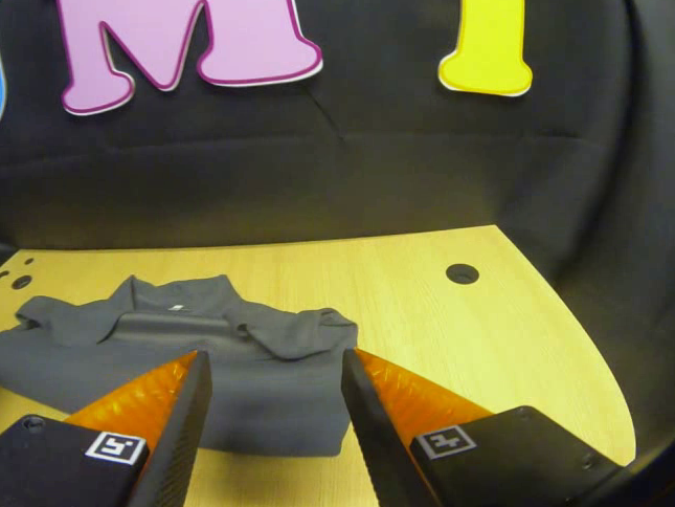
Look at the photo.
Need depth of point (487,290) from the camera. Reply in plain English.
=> That's 18.7 inches.
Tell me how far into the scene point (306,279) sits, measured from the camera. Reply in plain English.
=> That's 20.6 inches.
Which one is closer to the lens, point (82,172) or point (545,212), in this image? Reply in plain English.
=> The nearer one is point (82,172).
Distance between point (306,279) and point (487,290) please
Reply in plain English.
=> It comes to 11.1 inches.
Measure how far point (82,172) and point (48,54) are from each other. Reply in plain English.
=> Around 8.8 inches.
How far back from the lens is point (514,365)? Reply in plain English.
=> The depth is 13.8 inches.
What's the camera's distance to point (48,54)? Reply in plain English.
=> The camera is 9.4 inches from point (48,54).
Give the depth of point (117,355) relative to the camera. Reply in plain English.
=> Roughly 14.2 inches.
